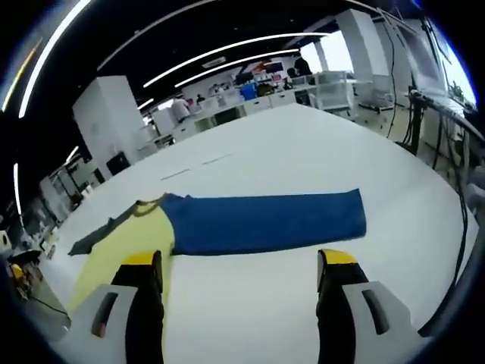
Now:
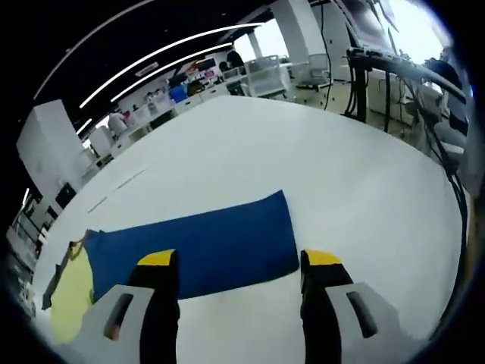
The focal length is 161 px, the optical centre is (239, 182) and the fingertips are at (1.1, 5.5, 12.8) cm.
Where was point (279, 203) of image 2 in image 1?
[355, 198]
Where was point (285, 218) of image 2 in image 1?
[359, 211]
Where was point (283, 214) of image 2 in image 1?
[359, 207]
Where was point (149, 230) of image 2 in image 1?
[240, 201]
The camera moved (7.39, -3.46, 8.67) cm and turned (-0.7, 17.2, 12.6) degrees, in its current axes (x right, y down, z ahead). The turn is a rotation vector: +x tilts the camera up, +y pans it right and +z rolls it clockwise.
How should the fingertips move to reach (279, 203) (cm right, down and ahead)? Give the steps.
Same point in image 1: (355, 198)
Lens distortion: too large to triangulate
Depth ≈ 16.1 cm
Right of the camera = (x − centre x) × depth ÷ focal length = (279 − 239) × 16.1 ÷ 161 = 4.0 cm
Down from the camera = (y − centre y) × depth ÷ focal length = (203 − 182) × 16.1 ÷ 161 = 2.1 cm
From the fingertips = (right, down, depth) − fingertips = (4.0, 2.1, 16.1) − (1.1, 5.5, 12.8) = (2.9, -3.4, 3.3) cm
Would closing now pinch that exact spot? no
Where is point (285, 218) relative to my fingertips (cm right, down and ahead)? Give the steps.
Same point in image 1: (359, 211)
Lens distortion: too large to triangulate
Depth ≈ 14.5 cm
Right of the camera ≈ 4.3 cm
Down from the camera ≈ 3.4 cm
From the fingertips = (right, down, depth) − fingertips = (4.3, 3.4, 14.5) − (1.1, 5.5, 12.8) = (3.2, -2.1, 1.7) cm
Would closing now pinch that exact spot? no
